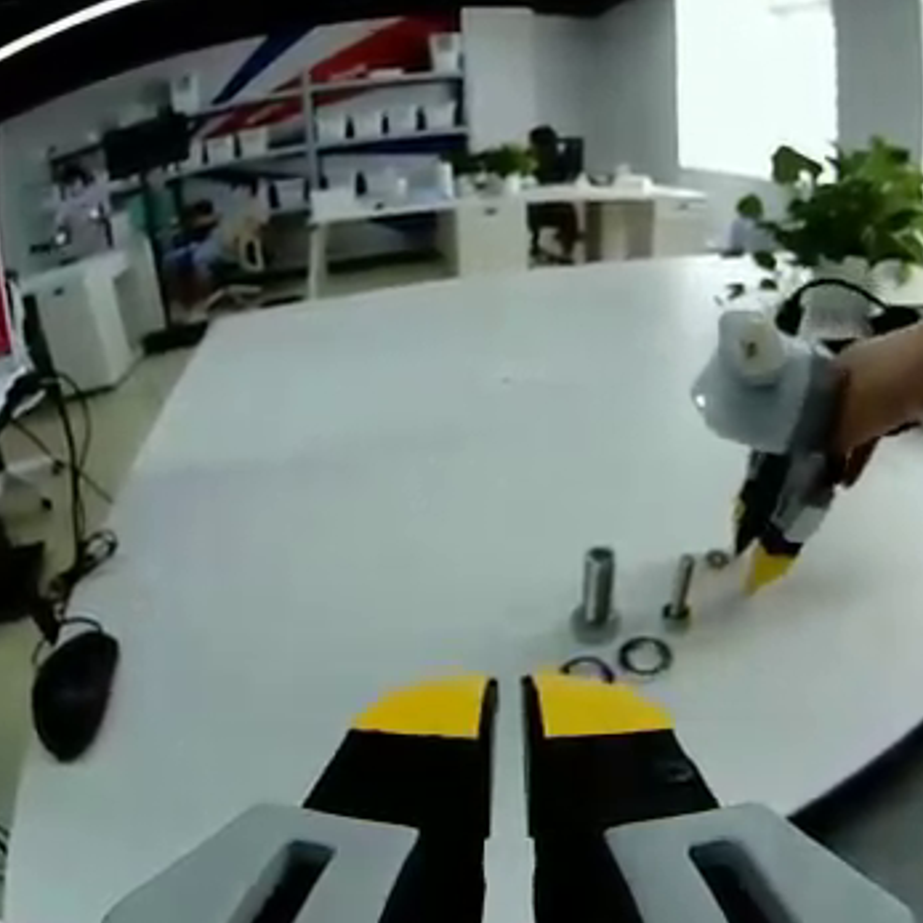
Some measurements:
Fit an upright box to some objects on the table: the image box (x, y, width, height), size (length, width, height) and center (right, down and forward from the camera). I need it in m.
- metal bolt: [572, 545, 45, 93]; [0.027, 0.011, 0.065]; [0.085, 0.087, 0.349] m

